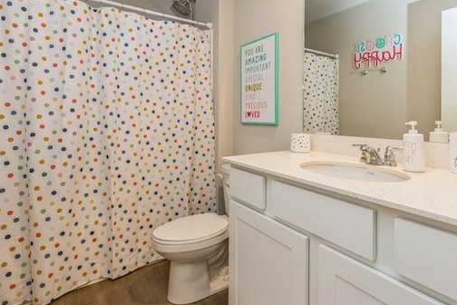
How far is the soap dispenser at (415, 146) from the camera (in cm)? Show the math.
Endpoints: (414, 121), (414, 172)
Actual span ≈ 19.8 cm
Apparent span = 172 - 121 = 51 px
Focal length ≈ 260 px
Distance = focal length * actual span / apparent span = 260 * 19.8 / 51 = 100.9 cm
